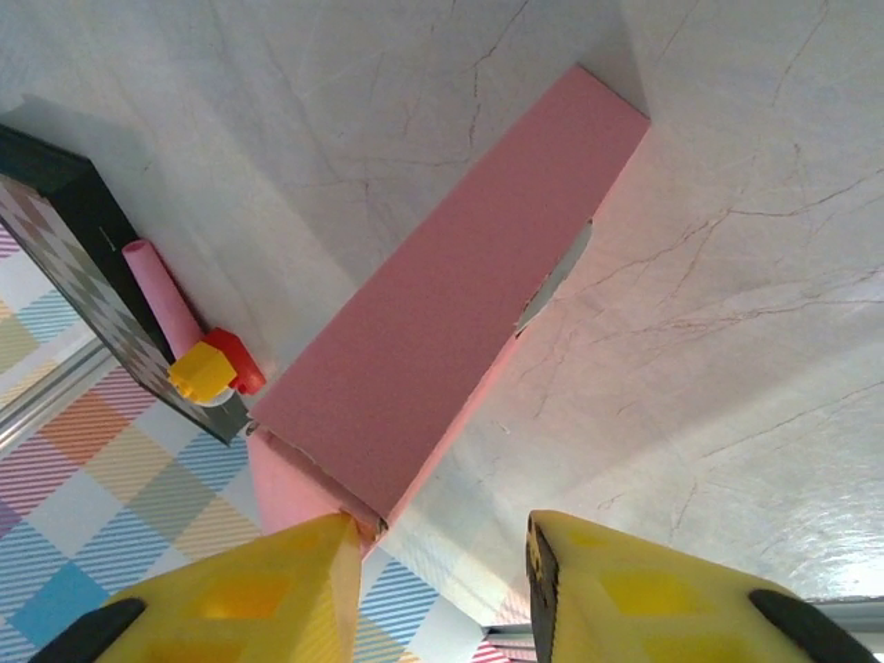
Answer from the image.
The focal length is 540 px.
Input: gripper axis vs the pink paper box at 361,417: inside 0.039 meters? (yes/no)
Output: yes
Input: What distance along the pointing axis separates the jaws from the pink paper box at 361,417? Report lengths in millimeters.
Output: 8 millimeters
